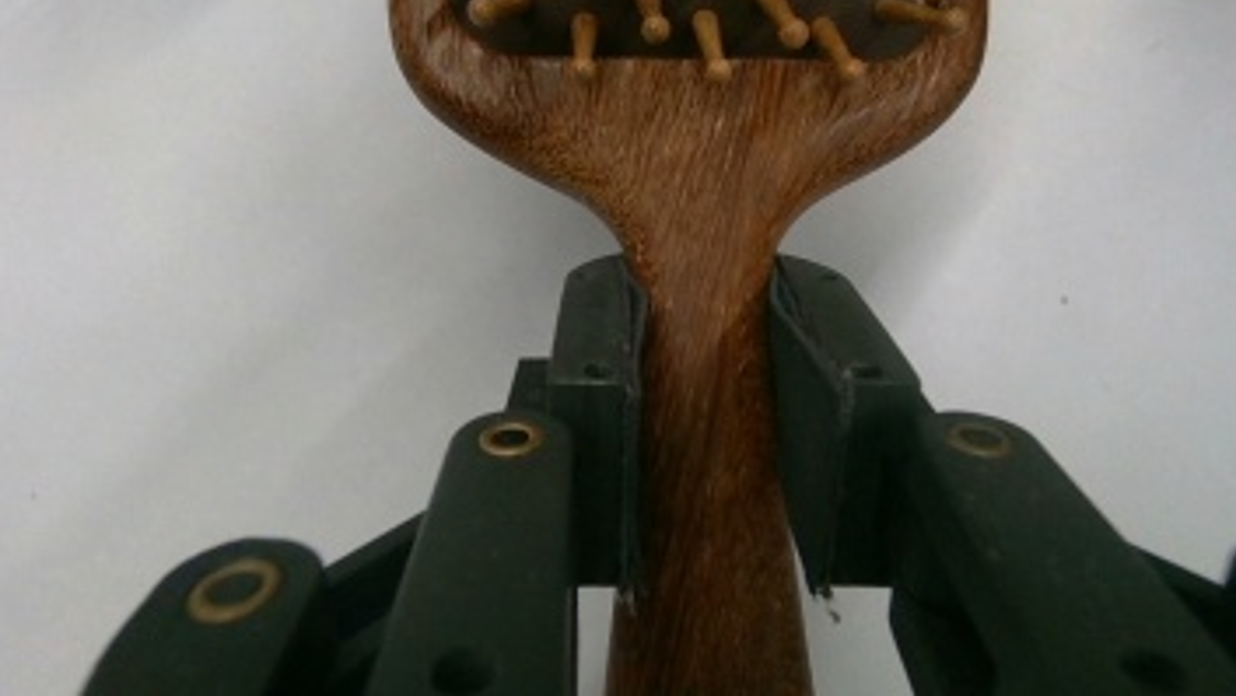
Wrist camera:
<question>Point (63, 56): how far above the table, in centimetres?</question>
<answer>roughly 0.0 centimetres</answer>
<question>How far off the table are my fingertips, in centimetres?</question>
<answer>roughly 3.1 centimetres</answer>
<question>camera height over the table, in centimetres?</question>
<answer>roughly 13.8 centimetres</answer>
